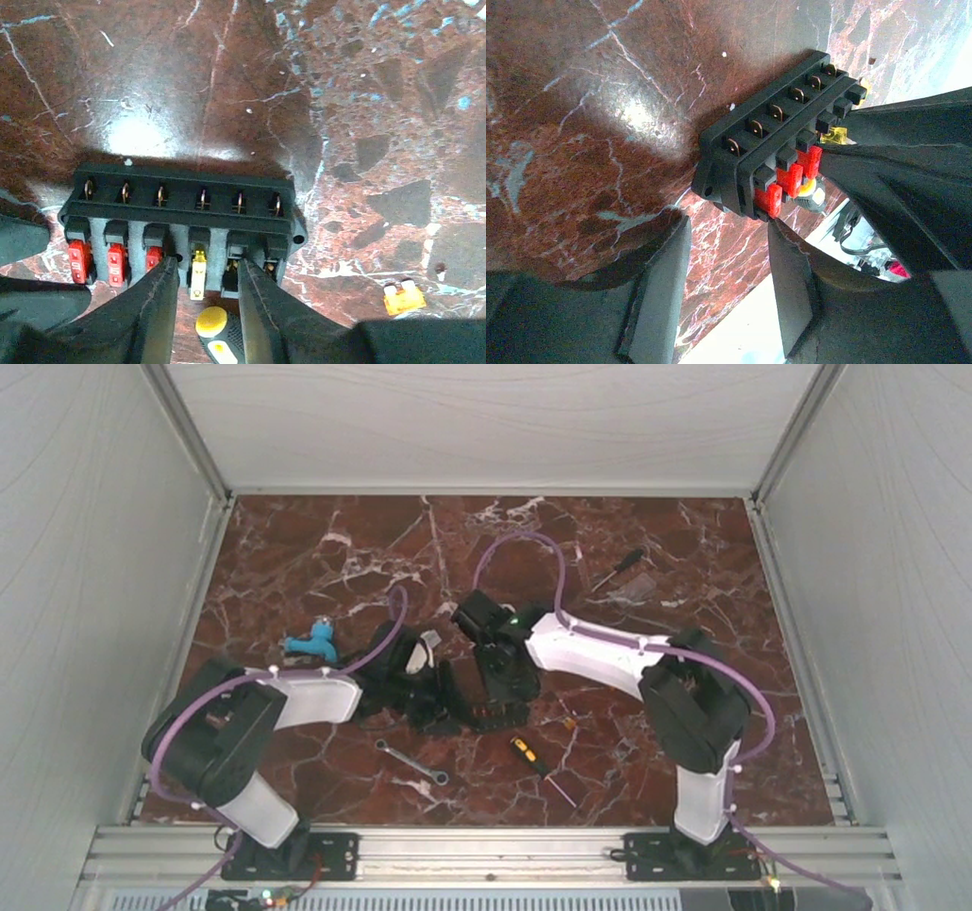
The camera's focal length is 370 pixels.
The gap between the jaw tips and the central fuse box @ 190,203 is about 2.5 cm.
